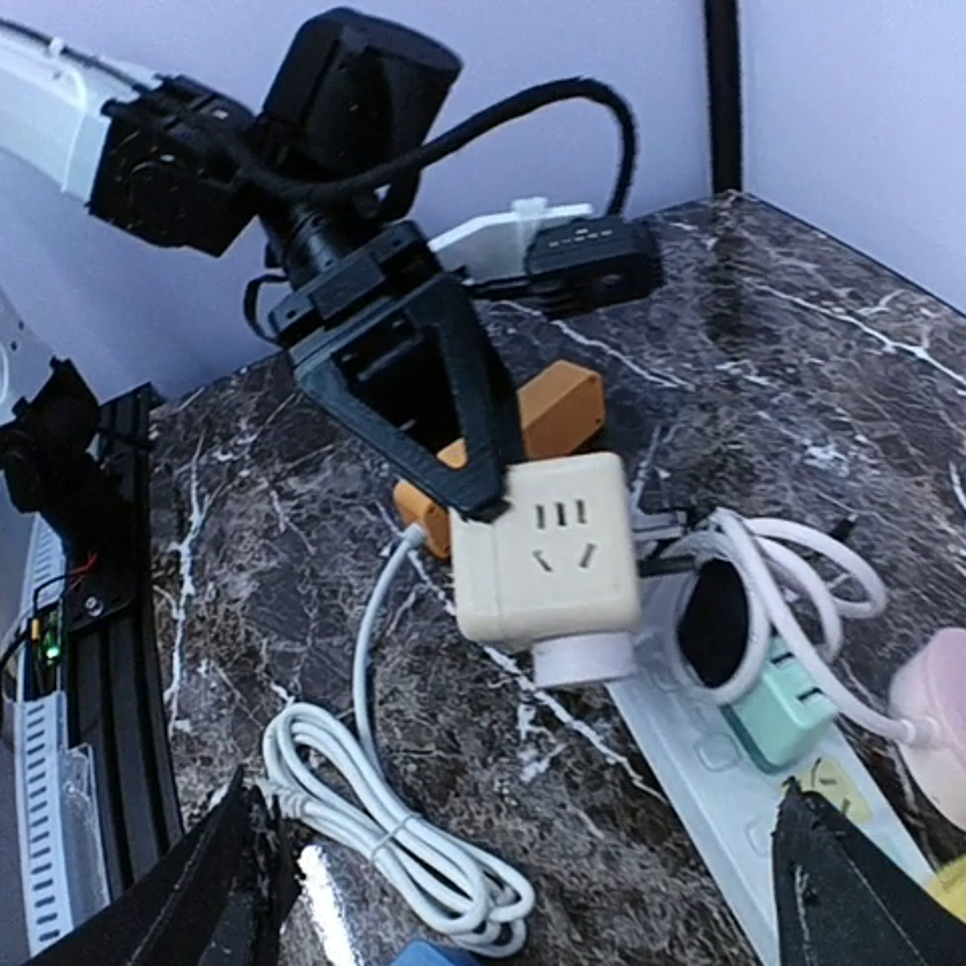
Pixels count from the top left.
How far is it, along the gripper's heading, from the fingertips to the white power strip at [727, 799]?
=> 4.3 inches
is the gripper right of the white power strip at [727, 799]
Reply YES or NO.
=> NO
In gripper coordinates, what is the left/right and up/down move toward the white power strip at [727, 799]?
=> right 2.8 inches; down 5.3 inches
